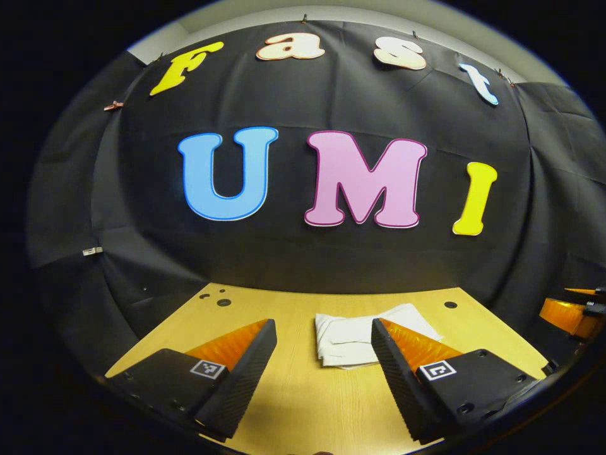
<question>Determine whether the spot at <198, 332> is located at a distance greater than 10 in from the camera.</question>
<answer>Yep</answer>
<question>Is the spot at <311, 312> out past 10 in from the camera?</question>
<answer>Yep</answer>
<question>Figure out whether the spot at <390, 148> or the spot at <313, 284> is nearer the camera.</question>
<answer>spot at <390, 148></answer>
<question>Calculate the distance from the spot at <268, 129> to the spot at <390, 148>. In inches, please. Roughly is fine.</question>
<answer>13</answer>
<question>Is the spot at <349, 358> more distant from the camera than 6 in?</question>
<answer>Yep</answer>
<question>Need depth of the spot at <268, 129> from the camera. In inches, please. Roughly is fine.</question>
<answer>19</answer>
